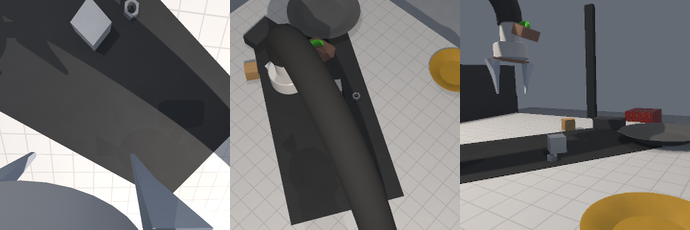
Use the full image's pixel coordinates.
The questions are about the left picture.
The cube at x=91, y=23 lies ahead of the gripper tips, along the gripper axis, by 9.7 cm.
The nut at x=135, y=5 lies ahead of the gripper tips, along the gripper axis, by 13.0 cm.
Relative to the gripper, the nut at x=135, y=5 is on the right.
